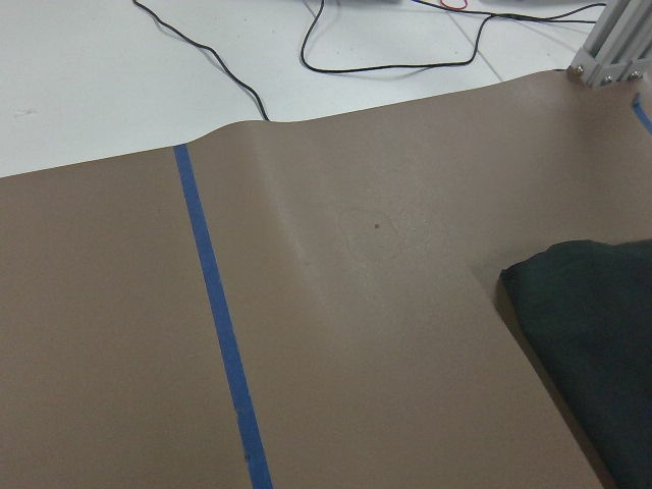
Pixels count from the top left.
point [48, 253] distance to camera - 31.1 centimetres.
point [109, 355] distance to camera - 27.9 centimetres.
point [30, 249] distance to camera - 31.2 centimetres.
